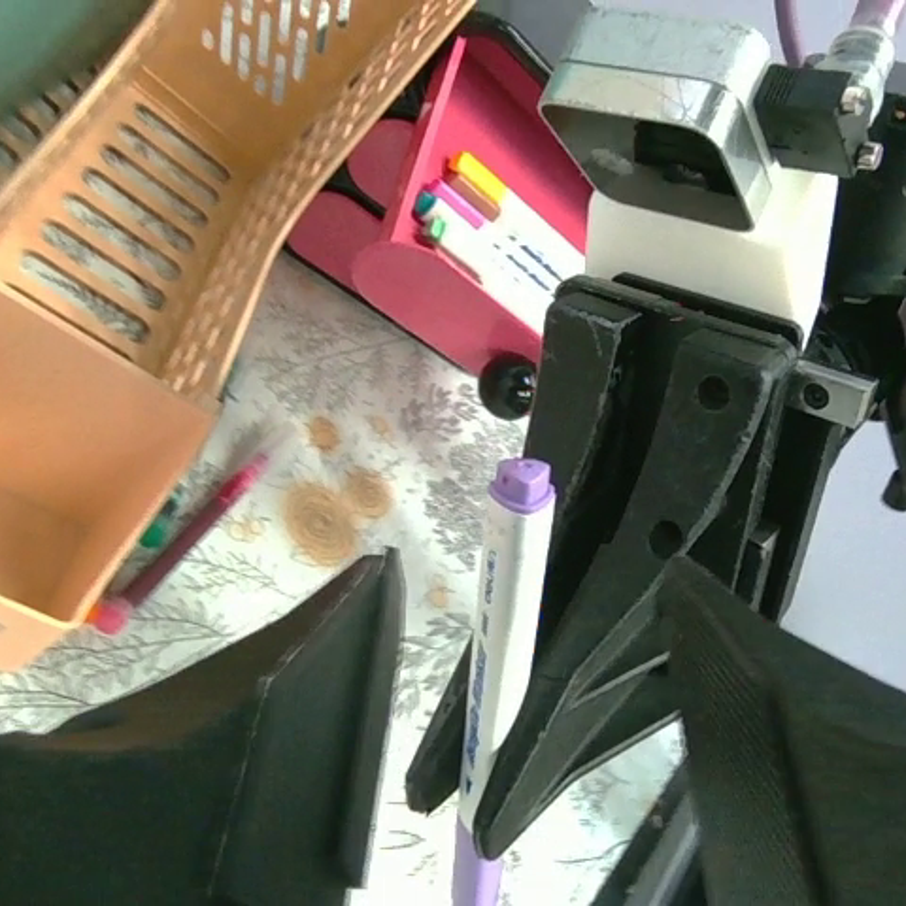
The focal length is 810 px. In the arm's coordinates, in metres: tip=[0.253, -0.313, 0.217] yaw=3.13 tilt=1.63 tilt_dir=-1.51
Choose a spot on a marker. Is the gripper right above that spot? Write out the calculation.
Marker: pixel (516, 538)
Where the gripper would land: (38, 841)
Gap right in the picture ≈ 0.001 m
Gap up in the picture ≈ 0.008 m
Picture right, in the arm's axes = (cos(yaw), sin(yaw)) = (cos(3.13), sin(3.13)) = (-1.000, 0.012)
Picture up, in the arm's axes = (-sin(yaw), cos(yaw)) = (-0.012, -1.000)
Move = gap right * picture right + gap up * picture up = 0.001 * (-1.000, 0.012) + 0.008 * (-0.012, -1.000) = (-0.001, -0.008) m
New position = tip + move = (0.253, -0.313) + (-0.001, -0.008) = (0.252, -0.321) m
Length of the move = sqrt((-0.001)^2 + (-0.008)^2) = 0.008 m
Lined up (within 0.02 m)? 0.008 < 0.02, so yes
